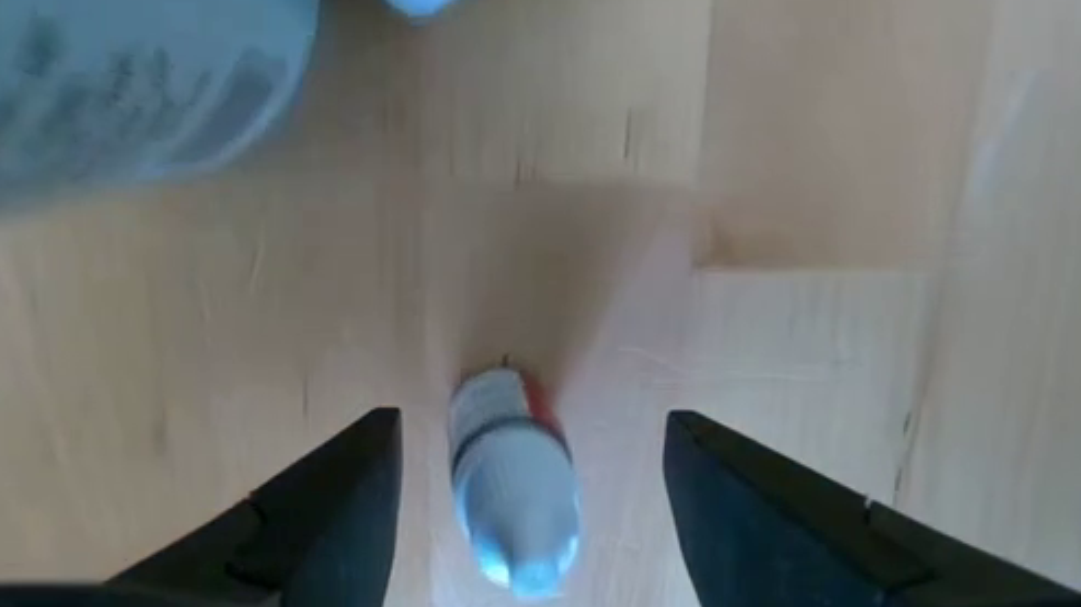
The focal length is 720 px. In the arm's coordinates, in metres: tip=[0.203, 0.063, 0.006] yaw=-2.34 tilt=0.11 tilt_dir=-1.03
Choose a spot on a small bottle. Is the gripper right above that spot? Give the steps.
Small bottle: pixel (511, 480)
Spot straight below the gripper: (544, 441)
Gap right in the image ≈ -0.005 m
Gap up in the image ≈ -0.001 m
Image right, in the arm's axes = (cos(yaw), sin(yaw)) = (cos(-2.34), sin(-2.34)) = (-0.696, -0.718)
Image up, in the arm's axes = (-sin(yaw), cos(yaw)) = (0.718, -0.696)
Move = gap right × image right + gap up × image up = -0.005 × (-0.696, -0.718) + (-0.001) × (0.718, -0.696) = (0.003, 0.004) m
New position = tip + move = (0.203, 0.063) + (0.003, 0.004) = (0.206, 0.067) m
Distance to move = √(0.003² + 0.004²) = 0.005 m
Lined up (within 0.02 m)? 0.005 < 0.02, so yes
